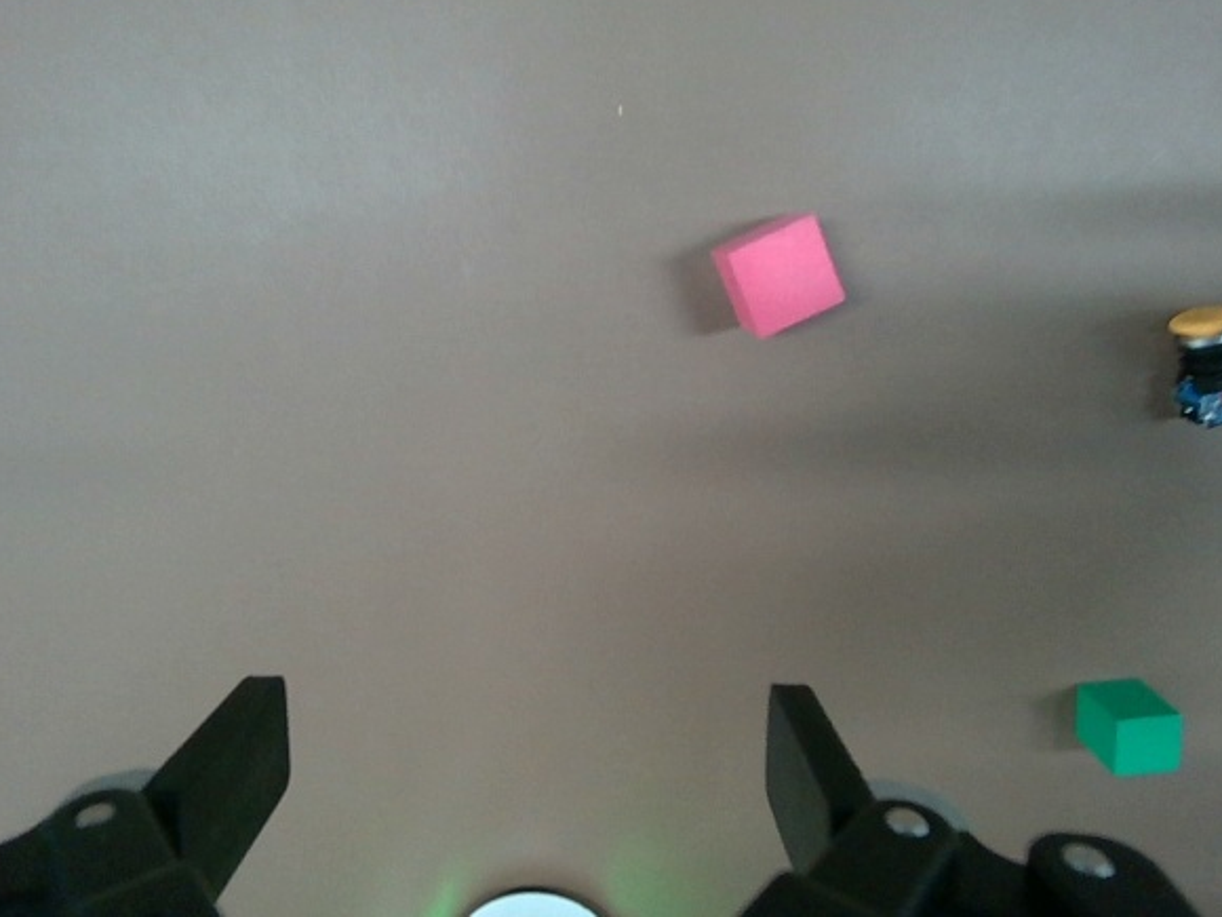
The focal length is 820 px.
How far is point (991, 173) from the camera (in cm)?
55.9
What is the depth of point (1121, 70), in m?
0.543
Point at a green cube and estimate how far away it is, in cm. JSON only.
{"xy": [1128, 722], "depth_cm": 60.9}
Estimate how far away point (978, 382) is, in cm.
59.5
